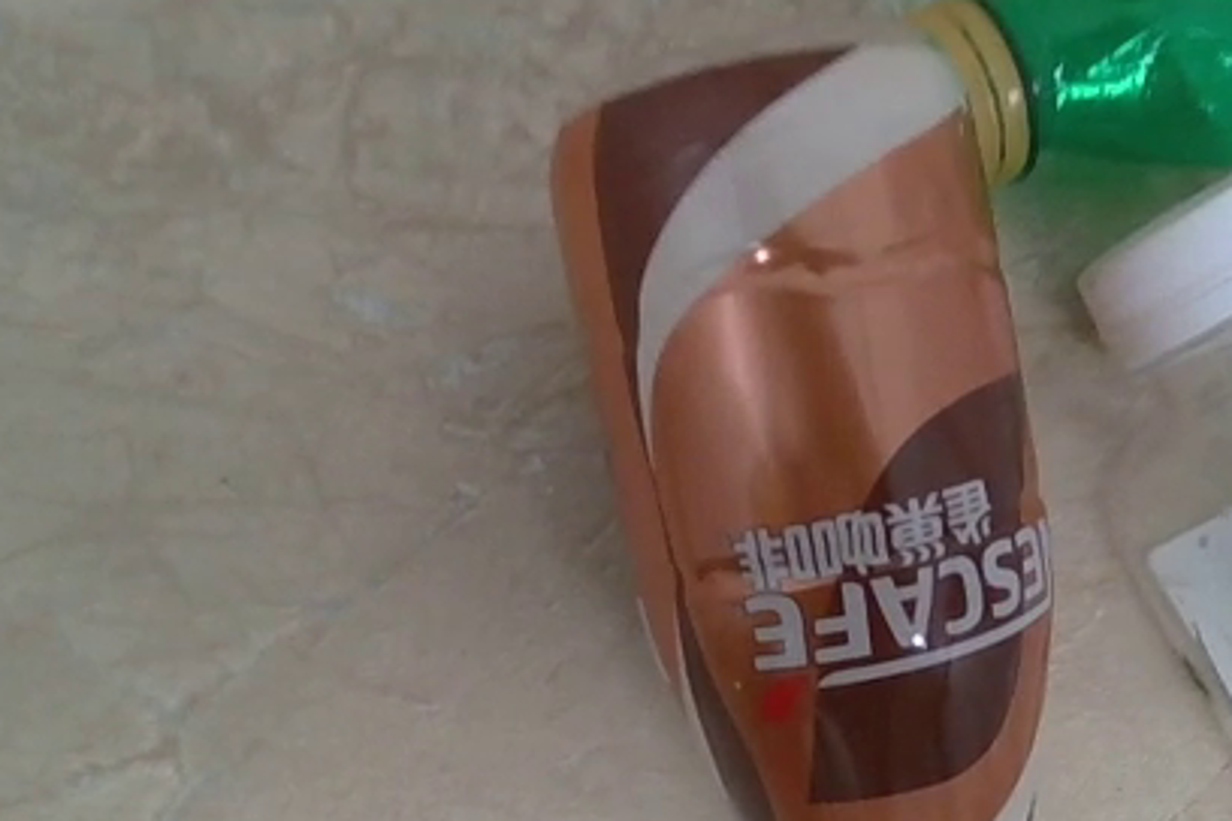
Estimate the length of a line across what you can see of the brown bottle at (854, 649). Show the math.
Physical size: about 5.0 cm
Edges: (677, 688), (1048, 607)
Size in the image = sqrt((1048 - 677)^2 + (688 - 607)^2) = 380 px
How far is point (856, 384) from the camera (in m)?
0.139
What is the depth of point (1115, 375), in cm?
20.6
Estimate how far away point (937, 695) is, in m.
0.143
